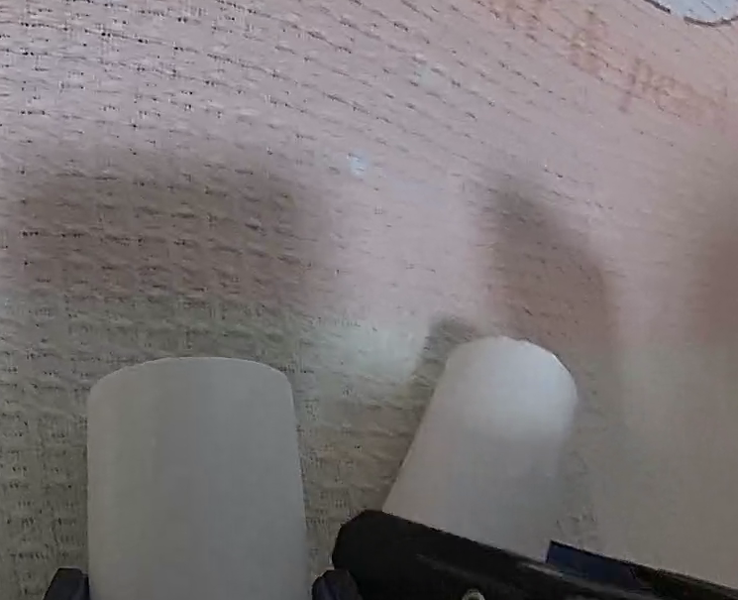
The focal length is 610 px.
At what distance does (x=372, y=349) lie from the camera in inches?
7.21

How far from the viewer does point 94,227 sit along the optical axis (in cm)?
14.3

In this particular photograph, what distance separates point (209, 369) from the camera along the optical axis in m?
0.109

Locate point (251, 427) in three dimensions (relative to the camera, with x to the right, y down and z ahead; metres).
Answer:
(-0.021, 0.023, 0.106)

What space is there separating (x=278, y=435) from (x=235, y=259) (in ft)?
0.226

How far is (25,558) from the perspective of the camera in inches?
4.37

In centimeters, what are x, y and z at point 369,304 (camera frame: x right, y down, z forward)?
(0.0, 0.1, 18.7)

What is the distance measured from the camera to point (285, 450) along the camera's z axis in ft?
0.358

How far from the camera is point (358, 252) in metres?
0.189

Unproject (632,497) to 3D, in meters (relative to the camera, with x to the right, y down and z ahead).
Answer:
(0.119, 0.077, 0.240)

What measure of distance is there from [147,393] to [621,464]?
20.9 centimetres

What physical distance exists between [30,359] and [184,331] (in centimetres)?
4.0

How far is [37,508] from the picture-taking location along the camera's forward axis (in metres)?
0.117

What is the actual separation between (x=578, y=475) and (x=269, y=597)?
161 millimetres

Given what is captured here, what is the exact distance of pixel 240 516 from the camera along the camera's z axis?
0.095 m

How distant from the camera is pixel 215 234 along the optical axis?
0.532 feet
